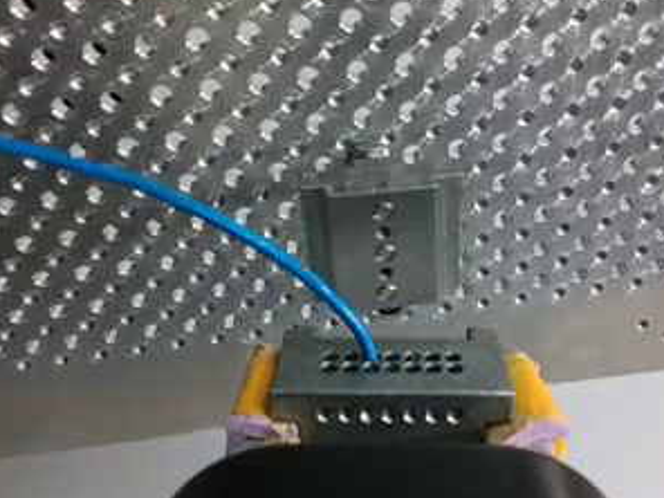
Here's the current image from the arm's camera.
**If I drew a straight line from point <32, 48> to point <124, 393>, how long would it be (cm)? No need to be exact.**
18 centimeters

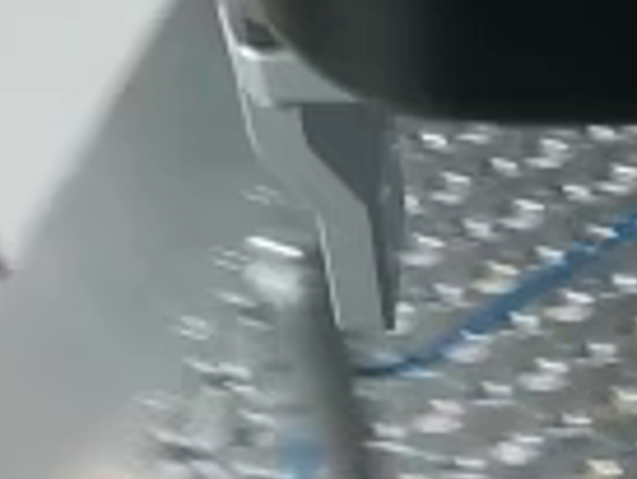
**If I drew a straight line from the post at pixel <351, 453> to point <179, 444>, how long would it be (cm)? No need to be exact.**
4 centimeters

